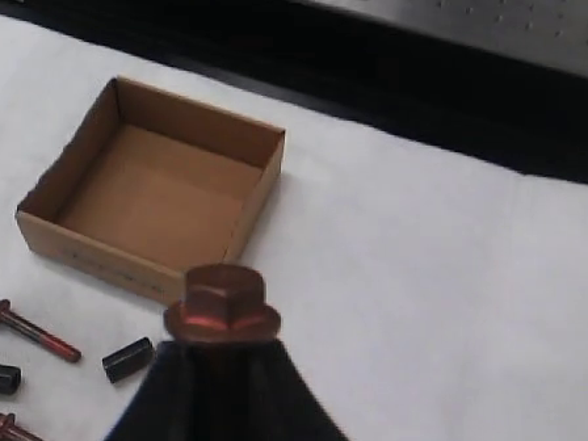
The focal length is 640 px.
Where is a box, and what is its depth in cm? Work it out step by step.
Pixel: (158, 189)
Edges: (62, 151), (253, 230)
Size in the image = sqrt((253 - 62)^2 + (230 - 151)^2) = 207 px
True size ≈ 16.1 cm
Distance = focal length * true size / size in the image = 640 * 16.1 / 207 = 49.8 cm
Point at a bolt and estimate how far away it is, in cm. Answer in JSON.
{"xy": [223, 306], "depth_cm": 10.1}
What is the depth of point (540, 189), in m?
0.535
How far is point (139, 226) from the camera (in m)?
0.510
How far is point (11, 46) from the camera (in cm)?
62.3
